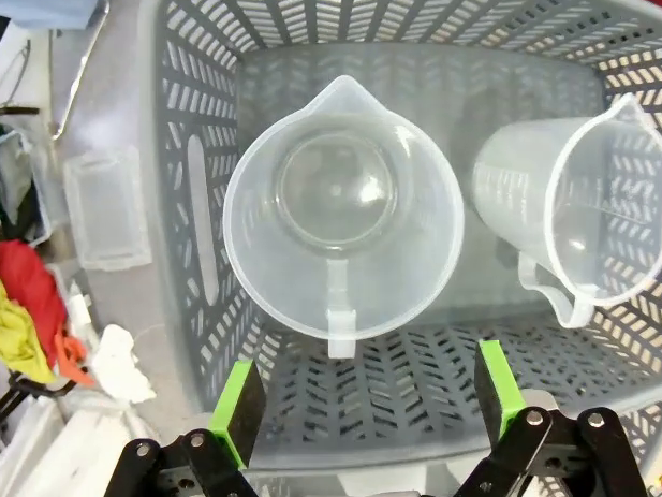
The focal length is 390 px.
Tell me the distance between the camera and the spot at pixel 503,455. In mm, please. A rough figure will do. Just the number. 75
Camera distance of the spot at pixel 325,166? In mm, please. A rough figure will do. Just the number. 255
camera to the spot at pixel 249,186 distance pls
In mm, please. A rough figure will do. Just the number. 168
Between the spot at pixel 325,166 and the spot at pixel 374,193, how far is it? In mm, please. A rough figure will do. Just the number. 38
